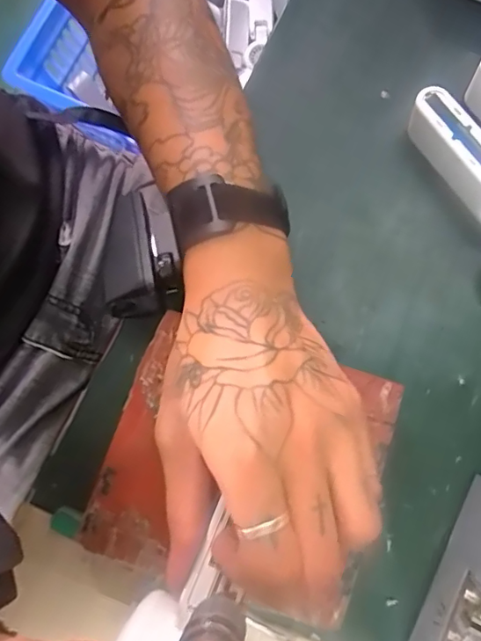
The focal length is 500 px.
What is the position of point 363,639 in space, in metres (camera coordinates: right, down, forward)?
(0.073, 0.182, 0.300)

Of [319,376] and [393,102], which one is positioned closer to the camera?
[319,376]

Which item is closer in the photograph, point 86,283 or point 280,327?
point 280,327

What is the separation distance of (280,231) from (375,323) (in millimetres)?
97

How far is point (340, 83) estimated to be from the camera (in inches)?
13.25

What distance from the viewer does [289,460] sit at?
0.207 metres

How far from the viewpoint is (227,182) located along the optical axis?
0.869 feet

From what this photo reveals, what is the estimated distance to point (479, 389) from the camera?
0.308 meters

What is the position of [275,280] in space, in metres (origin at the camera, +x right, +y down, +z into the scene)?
(0.020, -0.022, 0.263)

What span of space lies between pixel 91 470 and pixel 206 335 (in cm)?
14.5

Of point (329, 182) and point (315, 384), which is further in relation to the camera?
point (329, 182)

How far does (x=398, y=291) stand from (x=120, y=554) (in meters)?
0.218

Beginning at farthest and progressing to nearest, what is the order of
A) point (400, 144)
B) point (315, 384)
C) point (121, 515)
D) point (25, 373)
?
point (25, 373) → point (400, 144) → point (121, 515) → point (315, 384)

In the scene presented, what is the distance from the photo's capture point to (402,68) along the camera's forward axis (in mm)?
329

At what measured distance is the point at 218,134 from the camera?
0.272m

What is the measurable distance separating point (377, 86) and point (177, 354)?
236 mm

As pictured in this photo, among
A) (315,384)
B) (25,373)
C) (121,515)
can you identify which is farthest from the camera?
(25,373)

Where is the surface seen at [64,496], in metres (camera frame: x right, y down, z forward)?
(-0.102, 0.103, 0.334)

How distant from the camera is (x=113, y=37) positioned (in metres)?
0.296

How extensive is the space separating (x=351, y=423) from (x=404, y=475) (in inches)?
4.34

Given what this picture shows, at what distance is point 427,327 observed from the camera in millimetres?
317

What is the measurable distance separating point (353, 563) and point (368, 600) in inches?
2.22

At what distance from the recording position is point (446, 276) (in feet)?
1.030
